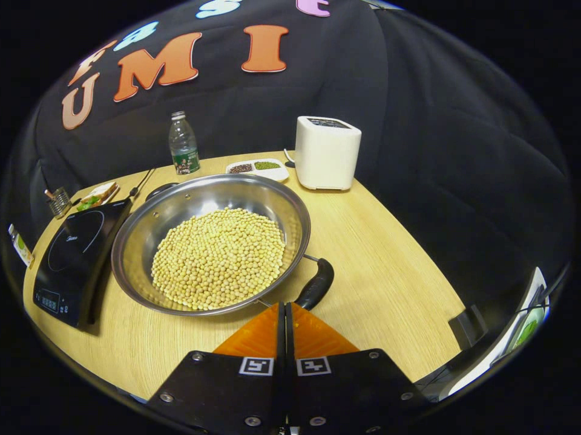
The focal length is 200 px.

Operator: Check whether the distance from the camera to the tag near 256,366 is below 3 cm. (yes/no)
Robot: no
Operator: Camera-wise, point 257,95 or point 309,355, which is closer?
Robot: Weighing point 257,95 against point 309,355 for camera distance, the nearer is point 309,355.
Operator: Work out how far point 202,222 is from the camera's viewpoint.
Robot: The z-distance from the camera to point 202,222 is 26.9 cm.
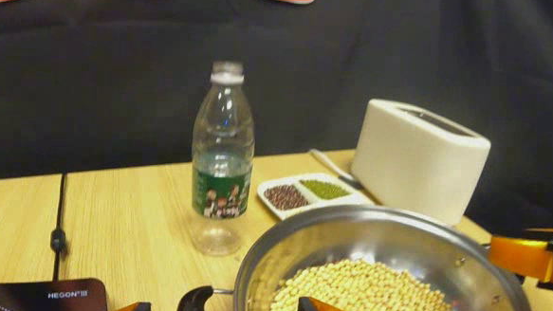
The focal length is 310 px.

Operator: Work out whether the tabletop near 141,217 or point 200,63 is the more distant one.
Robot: When the tabletop near 141,217 and point 200,63 are compared by camera distance, the farther is point 200,63.
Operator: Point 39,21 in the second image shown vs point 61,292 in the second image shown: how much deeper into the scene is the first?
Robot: From the viewpoint, point 39,21 in the second image shown is farther than point 61,292 in the second image shown by approximately 14.9 cm.
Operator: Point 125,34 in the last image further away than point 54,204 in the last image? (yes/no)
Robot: yes
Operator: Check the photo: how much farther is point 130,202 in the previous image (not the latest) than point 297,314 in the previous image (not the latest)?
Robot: From the viewpoint, point 130,202 in the previous image (not the latest) is farther than point 297,314 in the previous image (not the latest) by approximately 17.6 cm.
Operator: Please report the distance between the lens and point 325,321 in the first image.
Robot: As far as I can tell, point 325,321 in the first image is 17.1 cm from the camera.
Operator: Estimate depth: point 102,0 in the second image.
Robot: In camera coordinates, point 102,0 in the second image has a depth of 35.9 cm.
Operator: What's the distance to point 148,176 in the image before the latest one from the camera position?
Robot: The range from the camera to point 148,176 in the image before the latest one is 48.2 cm.
